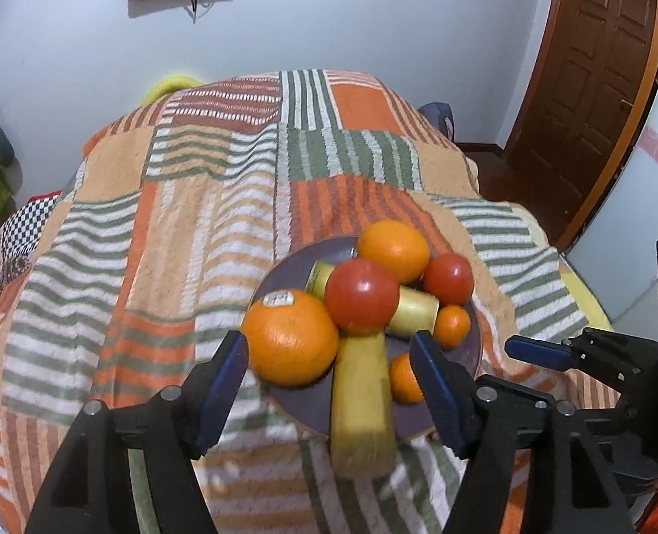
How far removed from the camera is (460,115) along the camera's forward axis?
1.547m

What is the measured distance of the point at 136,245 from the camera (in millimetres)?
271

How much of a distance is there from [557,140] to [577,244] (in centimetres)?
89.6

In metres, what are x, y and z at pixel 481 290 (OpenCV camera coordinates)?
(0.153, 0.025, 0.264)

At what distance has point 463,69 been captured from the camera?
127.2cm

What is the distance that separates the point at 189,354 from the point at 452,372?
0.201 metres

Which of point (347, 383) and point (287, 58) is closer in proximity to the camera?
point (347, 383)

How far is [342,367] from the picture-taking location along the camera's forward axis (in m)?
0.182

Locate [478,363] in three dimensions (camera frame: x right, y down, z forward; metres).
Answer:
(0.118, 0.076, 0.200)

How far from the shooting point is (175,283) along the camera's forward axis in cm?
25.1

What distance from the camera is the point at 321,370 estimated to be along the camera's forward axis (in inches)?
7.17

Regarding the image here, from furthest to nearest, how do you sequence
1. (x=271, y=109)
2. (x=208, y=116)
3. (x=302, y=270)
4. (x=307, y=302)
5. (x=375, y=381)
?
(x=271, y=109)
(x=208, y=116)
(x=302, y=270)
(x=307, y=302)
(x=375, y=381)

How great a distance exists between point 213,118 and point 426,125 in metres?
0.407

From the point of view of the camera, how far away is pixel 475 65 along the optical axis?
1270 millimetres

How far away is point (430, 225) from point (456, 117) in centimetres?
166.9

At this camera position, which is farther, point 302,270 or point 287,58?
point 287,58

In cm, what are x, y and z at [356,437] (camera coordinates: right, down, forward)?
(1.5, 9.4, 14.0)

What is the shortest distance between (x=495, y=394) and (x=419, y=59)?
5.279 ft

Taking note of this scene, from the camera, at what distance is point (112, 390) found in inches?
6.48

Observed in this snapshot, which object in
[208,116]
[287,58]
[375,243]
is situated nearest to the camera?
[375,243]

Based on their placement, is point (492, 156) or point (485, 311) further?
point (492, 156)

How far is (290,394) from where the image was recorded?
192 mm

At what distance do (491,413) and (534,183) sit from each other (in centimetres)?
219.8
